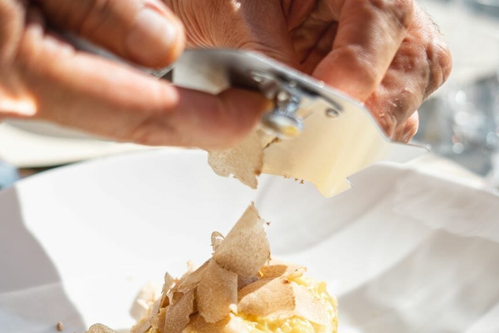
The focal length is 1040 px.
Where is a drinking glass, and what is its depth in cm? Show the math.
Pixel: (476, 110)
Endpoints: (472, 28), (489, 185)
Size in the image = sqrt((489 - 472)^2 + (185 - 28)^2) = 158 px
Physical size ≈ 10.6 cm
Distance from the camera = focal length * physical size / size in the image = 1040 * 10.6 / 158 = 69.8 cm
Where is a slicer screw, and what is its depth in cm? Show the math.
Pixel: (283, 115)
Endpoints: (280, 137), (287, 91)
Size in the image = sqrt((287 - 280)^2 + (137 - 91)^2) = 47 px
Physical size ≈ 1.7 cm
Distance from the camera = focal length * physical size / size in the image = 1040 * 1.7 / 47 = 37.6 cm
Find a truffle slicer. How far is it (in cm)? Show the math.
Pixel: (297, 117)
Endpoints: (183, 52), (406, 161)
Size in the image = sqrt((406 - 183)^2 + (161 - 52)^2) = 248 px
Physical size ≈ 9.2 cm
Distance from the camera = focal length * physical size / size in the image = 1040 * 9.2 / 248 = 38.6 cm
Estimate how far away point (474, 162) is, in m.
0.702
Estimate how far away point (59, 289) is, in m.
0.515
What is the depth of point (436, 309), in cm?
52.0
